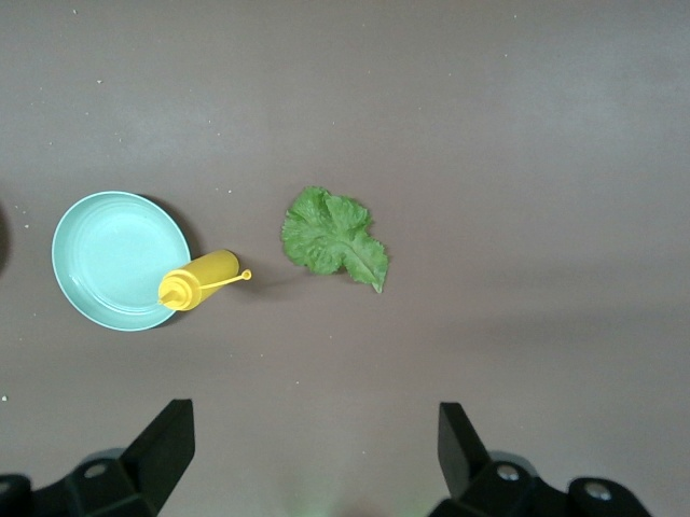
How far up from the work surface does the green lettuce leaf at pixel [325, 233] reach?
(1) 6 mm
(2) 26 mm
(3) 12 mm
(2)
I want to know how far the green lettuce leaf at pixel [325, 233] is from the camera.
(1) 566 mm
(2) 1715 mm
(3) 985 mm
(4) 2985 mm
(1)
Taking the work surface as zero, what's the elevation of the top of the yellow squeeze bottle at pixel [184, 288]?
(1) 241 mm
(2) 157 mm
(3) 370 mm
(2)
